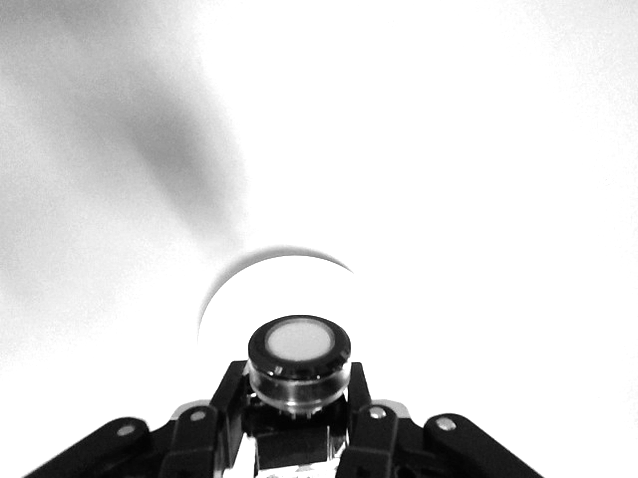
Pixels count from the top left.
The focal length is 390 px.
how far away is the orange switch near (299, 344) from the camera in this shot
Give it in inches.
5.1
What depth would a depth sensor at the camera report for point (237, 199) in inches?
14.5
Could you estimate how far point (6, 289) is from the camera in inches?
14.0
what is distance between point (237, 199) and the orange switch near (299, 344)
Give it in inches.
10.2
